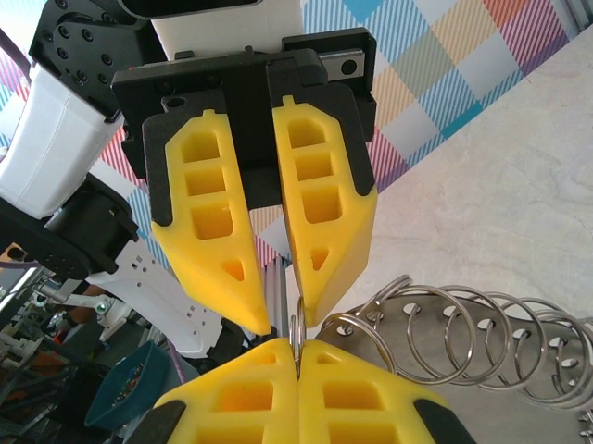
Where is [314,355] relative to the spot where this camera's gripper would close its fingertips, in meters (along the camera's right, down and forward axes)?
(0.004, -0.005, -0.012)

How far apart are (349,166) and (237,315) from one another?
5.3 centimetres

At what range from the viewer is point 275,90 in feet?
0.387

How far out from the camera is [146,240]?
821mm

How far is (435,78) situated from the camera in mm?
674

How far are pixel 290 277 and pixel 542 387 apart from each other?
551 mm

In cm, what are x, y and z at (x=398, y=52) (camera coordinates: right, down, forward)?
(19.1, -30.7, 64.8)

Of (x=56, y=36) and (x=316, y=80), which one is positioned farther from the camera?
(x=56, y=36)

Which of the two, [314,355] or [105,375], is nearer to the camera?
[314,355]

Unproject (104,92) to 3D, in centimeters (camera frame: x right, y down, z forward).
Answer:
(-11.3, -7.9, 21.7)

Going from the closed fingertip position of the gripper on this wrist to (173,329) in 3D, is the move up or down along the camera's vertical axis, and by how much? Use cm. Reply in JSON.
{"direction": "down", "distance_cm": 10.9}

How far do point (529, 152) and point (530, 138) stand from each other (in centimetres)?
3.0

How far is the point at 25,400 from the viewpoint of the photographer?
286.8 centimetres

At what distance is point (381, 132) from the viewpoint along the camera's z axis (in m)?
0.723

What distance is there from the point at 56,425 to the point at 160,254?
9.527 feet

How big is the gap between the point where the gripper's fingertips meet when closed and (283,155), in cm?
5.7

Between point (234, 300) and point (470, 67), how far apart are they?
0.739m

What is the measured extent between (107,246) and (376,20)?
558 mm

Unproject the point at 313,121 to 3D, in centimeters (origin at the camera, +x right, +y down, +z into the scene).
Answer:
(0.7, -3.1, 11.3)

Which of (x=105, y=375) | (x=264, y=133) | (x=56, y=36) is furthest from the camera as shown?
(x=105, y=375)

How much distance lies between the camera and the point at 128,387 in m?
0.958

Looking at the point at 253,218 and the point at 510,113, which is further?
the point at 253,218

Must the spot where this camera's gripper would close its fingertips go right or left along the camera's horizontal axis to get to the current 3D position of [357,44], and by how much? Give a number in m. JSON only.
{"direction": "right", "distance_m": 0.024}

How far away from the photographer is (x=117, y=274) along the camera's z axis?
16.34 inches

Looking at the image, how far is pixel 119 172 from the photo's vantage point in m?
0.733

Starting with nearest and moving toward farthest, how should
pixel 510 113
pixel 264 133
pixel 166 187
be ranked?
1. pixel 166 187
2. pixel 264 133
3. pixel 510 113

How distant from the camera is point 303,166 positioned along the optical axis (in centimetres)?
10.9
